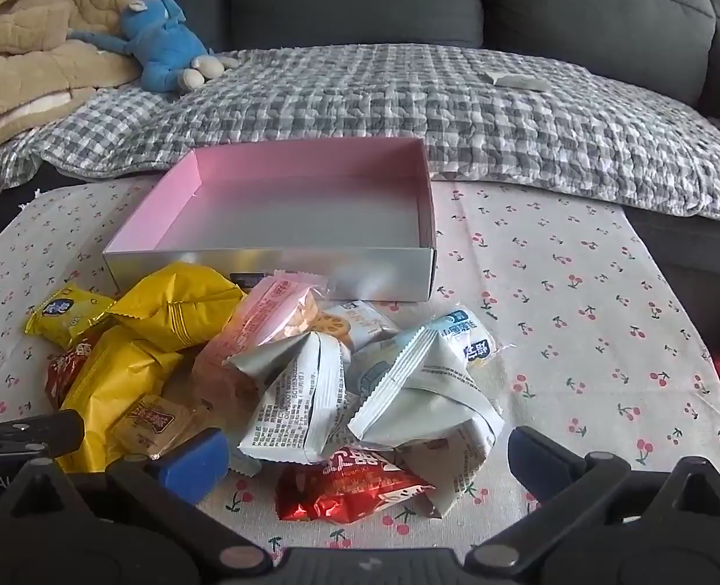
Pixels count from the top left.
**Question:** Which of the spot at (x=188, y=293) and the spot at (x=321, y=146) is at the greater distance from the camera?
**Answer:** the spot at (x=321, y=146)

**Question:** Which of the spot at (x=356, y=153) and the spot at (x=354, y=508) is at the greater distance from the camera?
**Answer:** the spot at (x=356, y=153)

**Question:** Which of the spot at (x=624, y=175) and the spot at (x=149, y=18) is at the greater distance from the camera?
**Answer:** the spot at (x=149, y=18)

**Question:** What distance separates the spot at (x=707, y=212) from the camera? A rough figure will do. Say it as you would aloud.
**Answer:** forty centimetres

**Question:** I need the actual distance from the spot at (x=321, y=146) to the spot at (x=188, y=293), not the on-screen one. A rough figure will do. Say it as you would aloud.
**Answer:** twenty-seven centimetres

